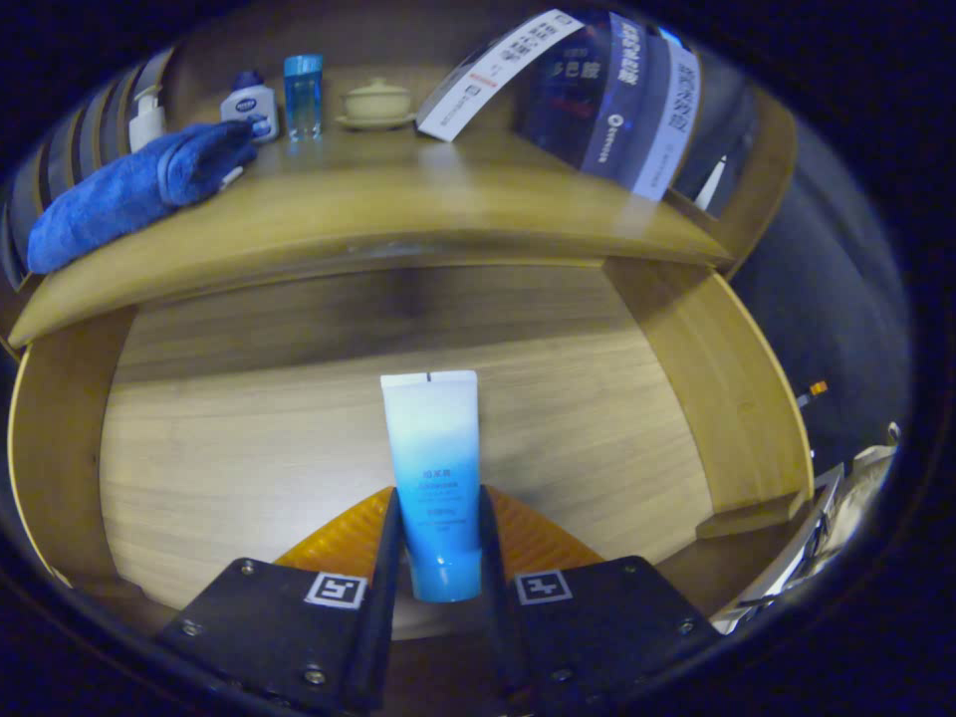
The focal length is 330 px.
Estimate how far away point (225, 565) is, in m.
0.137
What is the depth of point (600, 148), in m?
0.176
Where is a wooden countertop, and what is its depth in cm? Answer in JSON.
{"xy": [394, 214], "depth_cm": 12.8}
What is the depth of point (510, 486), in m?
0.186
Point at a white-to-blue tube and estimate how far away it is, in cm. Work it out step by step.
Pixel: (432, 468)
Edges: (396, 490), (480, 484)
Size in pixels = sqrt((480 - 396)**2 + (490 - 484)**2) = 84 px
Actual size ~ 3.4 cm
Depth = focal length * actual size / size in pixels = 330 * 3.4 / 84 = 13.4 cm
